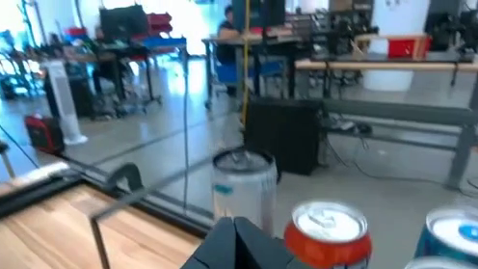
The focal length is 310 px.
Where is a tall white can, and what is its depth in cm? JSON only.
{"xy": [244, 165], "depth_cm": 26.2}
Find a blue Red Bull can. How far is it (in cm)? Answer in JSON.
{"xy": [466, 235], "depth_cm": 19.7}
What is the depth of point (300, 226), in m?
0.239
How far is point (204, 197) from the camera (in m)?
2.301
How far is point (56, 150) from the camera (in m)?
3.453
